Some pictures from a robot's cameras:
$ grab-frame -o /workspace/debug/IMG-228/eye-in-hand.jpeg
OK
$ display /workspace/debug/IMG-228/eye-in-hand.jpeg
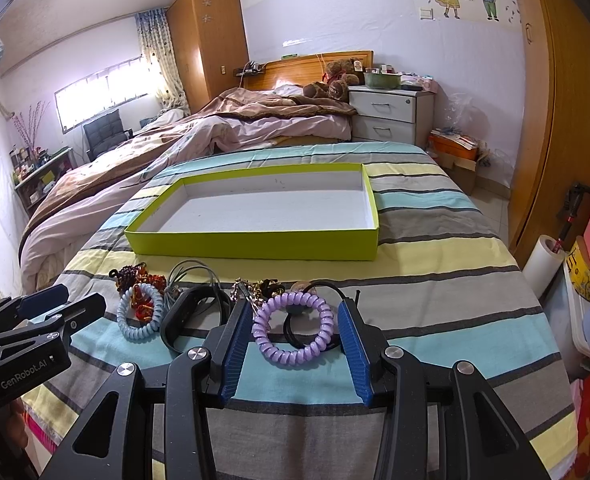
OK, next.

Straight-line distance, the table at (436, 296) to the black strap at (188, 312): 0.198 m.
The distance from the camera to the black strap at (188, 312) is 0.178 m.
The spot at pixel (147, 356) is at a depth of 0.152 m.
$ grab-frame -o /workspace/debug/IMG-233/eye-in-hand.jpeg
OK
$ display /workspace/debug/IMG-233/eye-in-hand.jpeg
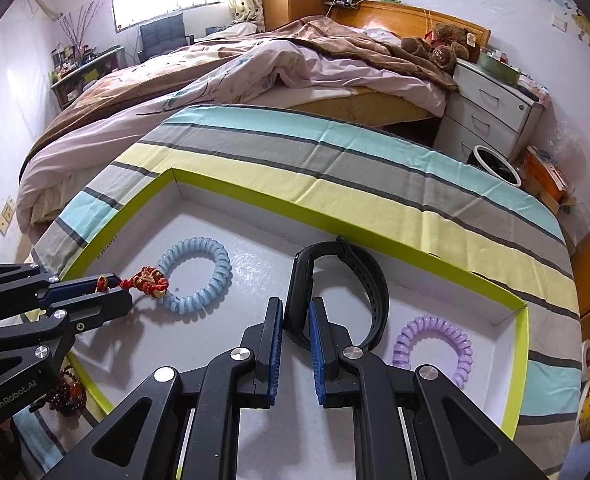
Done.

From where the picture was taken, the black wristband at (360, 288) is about 0.145 m away.
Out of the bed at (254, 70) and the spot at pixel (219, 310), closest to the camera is the spot at pixel (219, 310).
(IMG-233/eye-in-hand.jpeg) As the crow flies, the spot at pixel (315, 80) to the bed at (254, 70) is 0.232 m.
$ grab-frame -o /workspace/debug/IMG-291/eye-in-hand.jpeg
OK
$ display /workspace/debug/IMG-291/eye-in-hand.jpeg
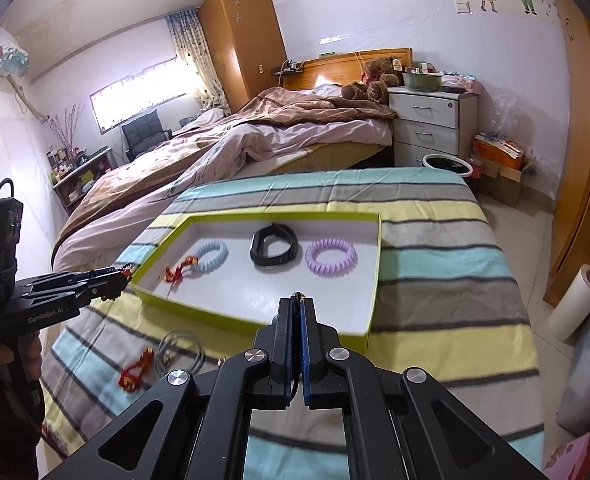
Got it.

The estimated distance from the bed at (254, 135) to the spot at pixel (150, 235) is 0.612 m.
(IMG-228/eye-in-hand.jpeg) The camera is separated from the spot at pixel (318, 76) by 1.656 m.
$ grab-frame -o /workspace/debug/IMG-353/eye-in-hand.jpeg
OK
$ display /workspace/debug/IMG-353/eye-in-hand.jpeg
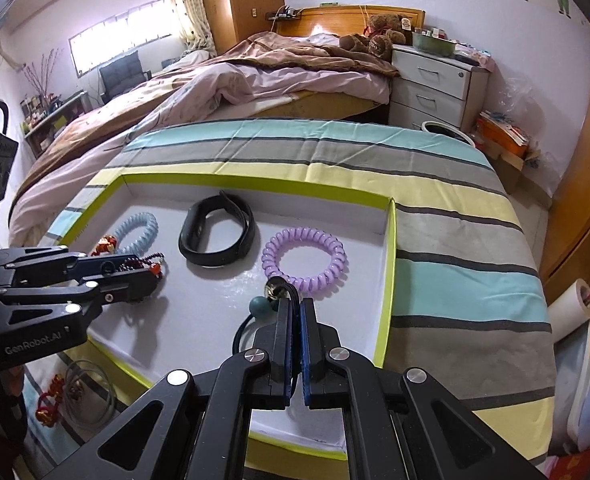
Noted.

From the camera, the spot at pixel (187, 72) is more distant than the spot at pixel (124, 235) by 1.097 m.
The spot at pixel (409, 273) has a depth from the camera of 0.151 m.
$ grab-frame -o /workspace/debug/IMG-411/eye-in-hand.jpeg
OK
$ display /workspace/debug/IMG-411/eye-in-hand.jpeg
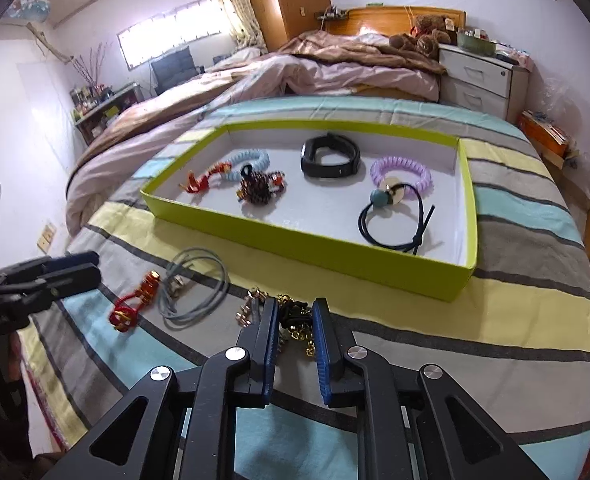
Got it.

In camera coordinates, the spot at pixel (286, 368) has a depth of 0.115 m.
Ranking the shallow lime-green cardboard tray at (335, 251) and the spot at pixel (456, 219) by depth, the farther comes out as the spot at pixel (456, 219).
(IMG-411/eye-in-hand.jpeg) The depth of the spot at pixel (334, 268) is 0.146 m.
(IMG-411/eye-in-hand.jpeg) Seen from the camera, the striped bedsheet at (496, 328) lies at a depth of 0.100 m.
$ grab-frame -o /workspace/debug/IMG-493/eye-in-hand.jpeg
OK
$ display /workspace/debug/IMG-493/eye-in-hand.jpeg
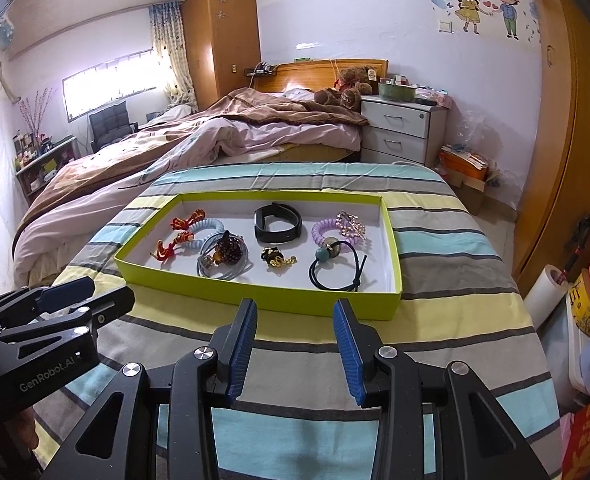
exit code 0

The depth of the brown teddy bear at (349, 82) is 1.296 m.
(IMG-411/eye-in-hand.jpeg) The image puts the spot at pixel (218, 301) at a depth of 0.151 m.
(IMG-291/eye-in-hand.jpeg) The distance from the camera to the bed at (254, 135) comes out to 0.866 m.
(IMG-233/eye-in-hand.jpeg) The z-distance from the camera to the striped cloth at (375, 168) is 0.221 m.
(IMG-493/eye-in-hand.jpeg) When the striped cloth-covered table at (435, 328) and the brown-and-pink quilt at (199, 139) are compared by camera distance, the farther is the brown-and-pink quilt.
